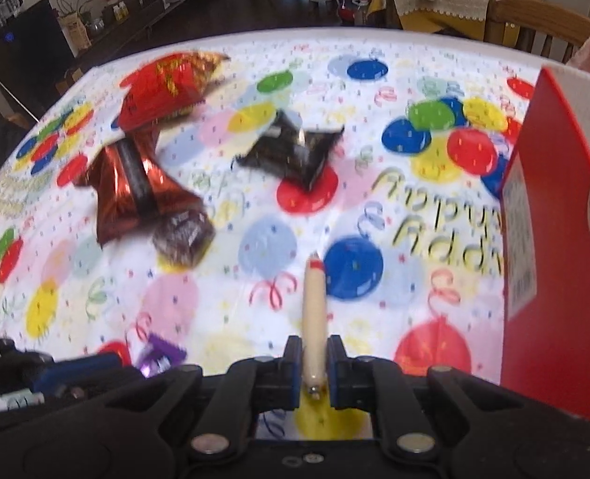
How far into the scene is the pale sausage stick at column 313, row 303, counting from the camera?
15.5 cm
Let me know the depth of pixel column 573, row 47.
47.8 cm
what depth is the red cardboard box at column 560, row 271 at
11.3 cm
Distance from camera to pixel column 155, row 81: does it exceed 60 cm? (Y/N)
N
